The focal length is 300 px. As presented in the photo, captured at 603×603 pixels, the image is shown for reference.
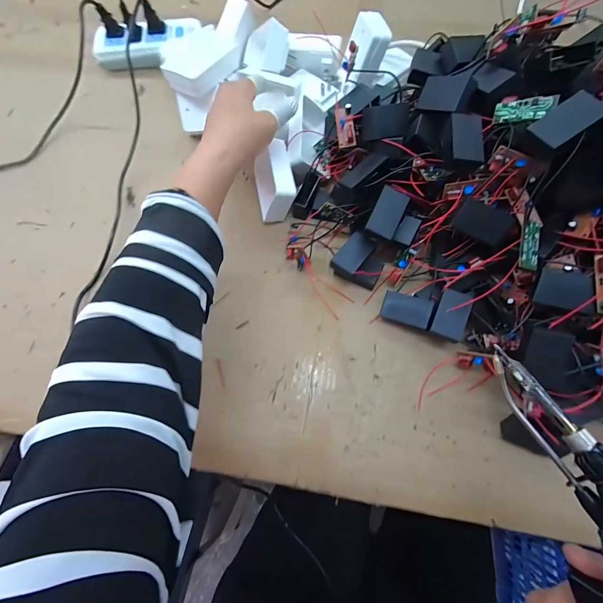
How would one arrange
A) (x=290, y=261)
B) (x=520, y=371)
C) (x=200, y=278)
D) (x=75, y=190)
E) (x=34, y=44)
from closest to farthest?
(x=520, y=371)
(x=200, y=278)
(x=290, y=261)
(x=75, y=190)
(x=34, y=44)

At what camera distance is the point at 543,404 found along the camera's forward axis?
7.03 inches

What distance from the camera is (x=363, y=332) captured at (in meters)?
0.32

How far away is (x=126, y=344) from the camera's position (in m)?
0.19

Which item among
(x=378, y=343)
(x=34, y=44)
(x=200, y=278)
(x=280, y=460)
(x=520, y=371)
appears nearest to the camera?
(x=520, y=371)

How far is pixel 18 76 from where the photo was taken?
48.5 centimetres

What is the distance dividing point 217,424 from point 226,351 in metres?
0.07

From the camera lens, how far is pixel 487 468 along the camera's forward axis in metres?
0.27

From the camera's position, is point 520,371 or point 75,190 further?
point 75,190

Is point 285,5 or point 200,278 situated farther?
point 285,5

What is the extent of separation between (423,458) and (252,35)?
59.0 cm

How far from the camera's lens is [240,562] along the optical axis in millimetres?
413

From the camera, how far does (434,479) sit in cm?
27.1

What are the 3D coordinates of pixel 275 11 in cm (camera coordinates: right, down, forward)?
(-4.6, -50.8, 52.1)

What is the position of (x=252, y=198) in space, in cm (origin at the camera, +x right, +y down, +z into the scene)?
(-6.4, -13.5, 39.1)

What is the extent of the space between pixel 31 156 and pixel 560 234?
26.16 inches

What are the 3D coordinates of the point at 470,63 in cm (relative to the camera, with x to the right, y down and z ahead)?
(16.4, -23.2, 29.0)

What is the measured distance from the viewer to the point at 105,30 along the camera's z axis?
0.46 m

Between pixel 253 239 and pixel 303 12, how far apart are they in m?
0.47

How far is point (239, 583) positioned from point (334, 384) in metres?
0.33

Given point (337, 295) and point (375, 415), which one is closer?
point (375, 415)

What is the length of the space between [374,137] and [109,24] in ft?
1.53

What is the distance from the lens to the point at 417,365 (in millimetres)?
308
